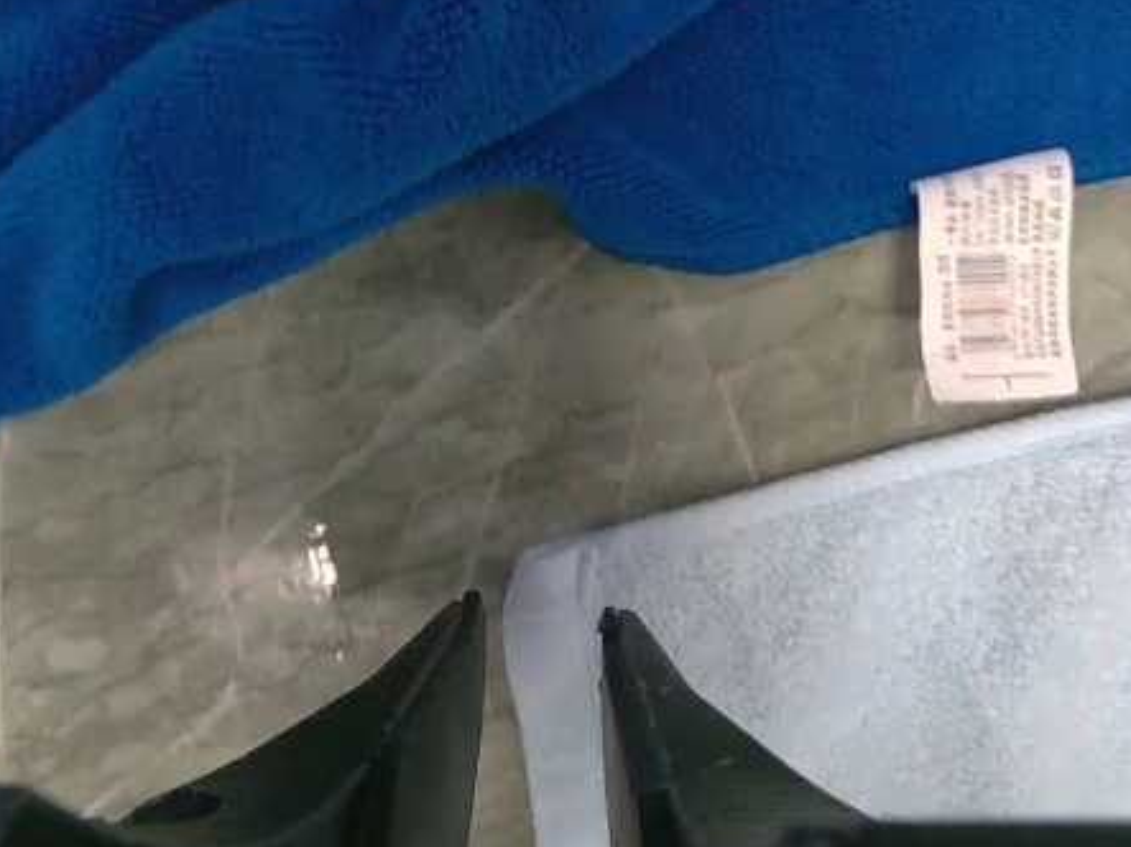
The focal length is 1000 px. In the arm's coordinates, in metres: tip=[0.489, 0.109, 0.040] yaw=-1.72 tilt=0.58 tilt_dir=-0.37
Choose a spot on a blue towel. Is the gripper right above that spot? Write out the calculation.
Blue towel: pixel (70, 118)
Where the gripper would land: (527, 565)
Offset right in the image ≈ -0.054 m
Offset up in the image ≈ 0.071 m
Image right, in the arm's axes = (cos(yaw), sin(yaw)) = (cos(-1.72), sin(-1.72)) = (-0.149, -0.989)
Image up, in the arm's axes = (-sin(yaw), cos(yaw)) = (0.989, -0.149)
Move = offset right × image right + offset up × image up = -0.054 × (-0.149, -0.989) + 0.071 × (0.989, -0.149) = (0.078, 0.043) m
New position = tip + move = (0.489, 0.109) + (0.078, 0.043) = (0.567, 0.152) m
Distance to move = √(0.078² + 0.043²) = 0.089 m
Lined up (within 0.02 m)? 0.089 ≥ 0.02, so no
